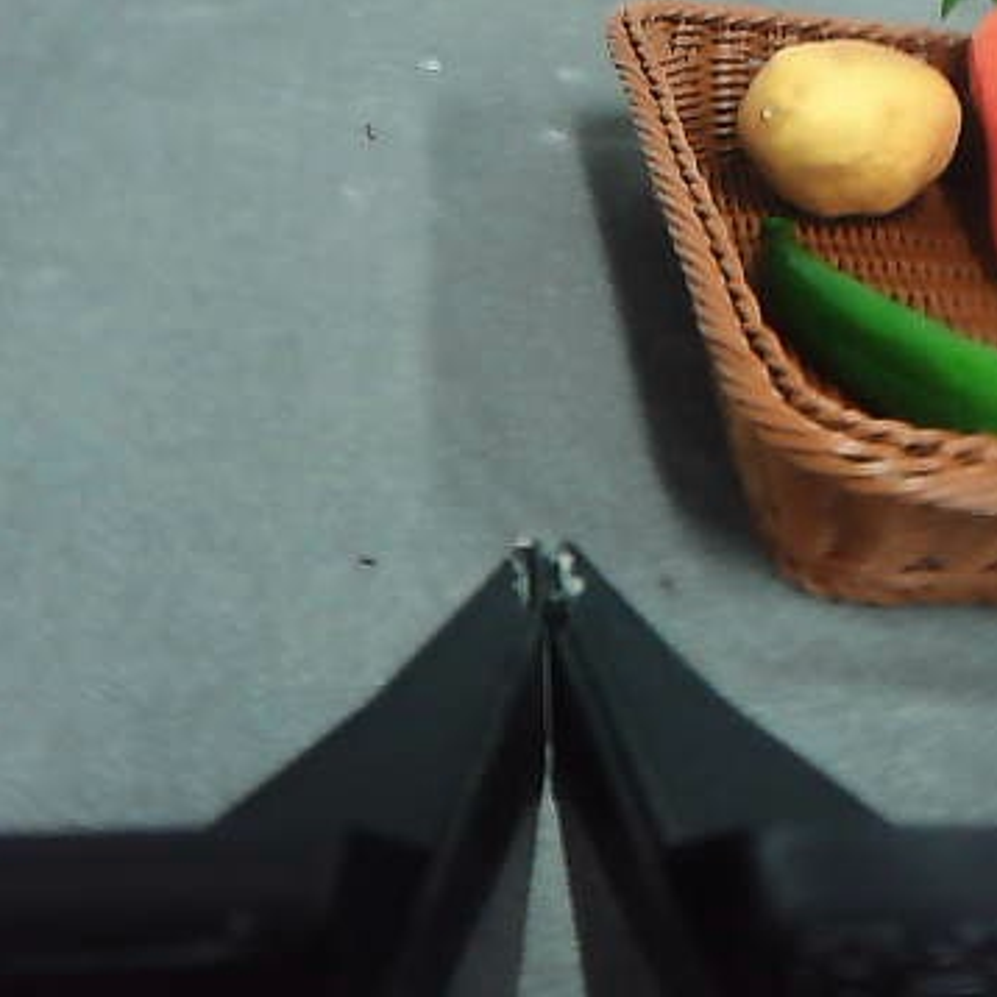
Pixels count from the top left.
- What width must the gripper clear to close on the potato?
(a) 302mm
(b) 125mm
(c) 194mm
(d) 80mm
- (d) 80mm
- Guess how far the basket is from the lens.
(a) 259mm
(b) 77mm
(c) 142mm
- (a) 259mm
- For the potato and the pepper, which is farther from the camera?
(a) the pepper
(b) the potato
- (b) the potato
